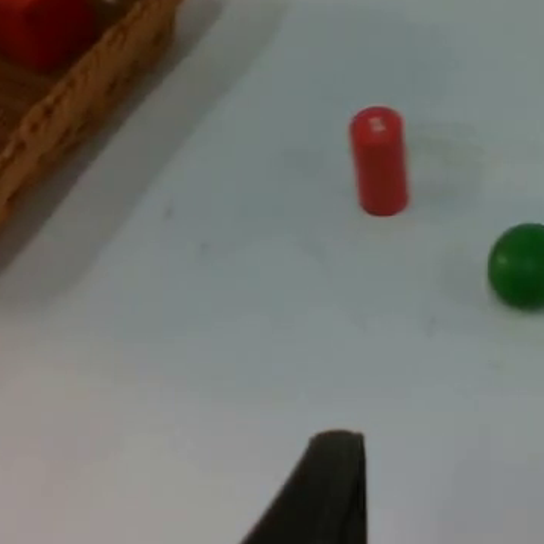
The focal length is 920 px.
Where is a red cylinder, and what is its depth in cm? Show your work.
Position in the image: (377, 126)
Endpoints: (355, 163), (405, 159)
Size in the image = √((405 − 355)² + (163 − 159)²) = 50 px
Actual size ≈ 2.7 cm
Depth = focal length × actual size ÷ size in the image = 920 × 2.7 ÷ 50 = 49.7 cm
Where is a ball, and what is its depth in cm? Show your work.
Position in the image: (532, 262)
Endpoints: (531, 224), (531, 309)
Size in the image = 309 − 224 = 85 px
Actual size ≈ 4.3 cm
Depth = focal length × actual size ÷ size in the image = 920 × 4.3 ÷ 85 = 46.5 cm
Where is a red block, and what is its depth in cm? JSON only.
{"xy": [32, 8], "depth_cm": 57.5}
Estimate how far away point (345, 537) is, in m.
0.088
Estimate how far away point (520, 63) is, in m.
0.613
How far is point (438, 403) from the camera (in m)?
0.447
